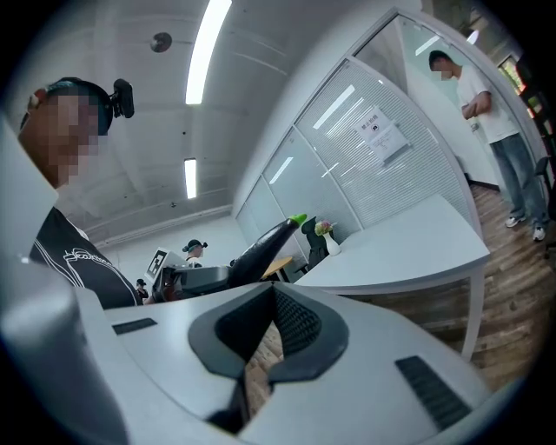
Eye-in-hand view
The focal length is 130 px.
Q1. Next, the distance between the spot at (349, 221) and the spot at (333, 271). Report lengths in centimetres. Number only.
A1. 91.8

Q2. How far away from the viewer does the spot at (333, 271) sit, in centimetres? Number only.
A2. 77.2

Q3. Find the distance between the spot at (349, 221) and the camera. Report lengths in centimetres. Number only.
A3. 146.5

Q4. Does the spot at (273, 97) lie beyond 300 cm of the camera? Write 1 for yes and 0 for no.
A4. 0

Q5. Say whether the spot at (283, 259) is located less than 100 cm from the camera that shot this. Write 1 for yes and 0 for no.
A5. 0

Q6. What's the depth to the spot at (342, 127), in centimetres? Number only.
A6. 119.2

